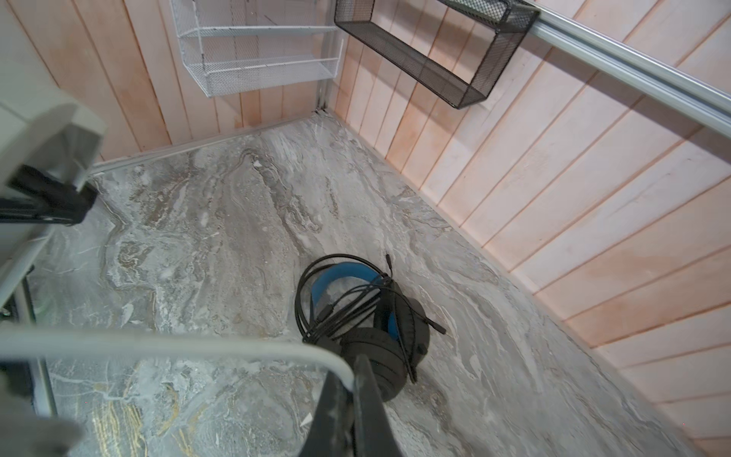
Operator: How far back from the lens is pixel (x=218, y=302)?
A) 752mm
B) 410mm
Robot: B) 410mm
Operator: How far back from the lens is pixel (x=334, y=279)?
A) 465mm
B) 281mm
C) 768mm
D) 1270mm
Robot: A) 465mm
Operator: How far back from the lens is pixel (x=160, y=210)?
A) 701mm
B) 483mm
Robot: B) 483mm
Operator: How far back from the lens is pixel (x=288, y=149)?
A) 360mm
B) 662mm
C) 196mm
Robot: B) 662mm
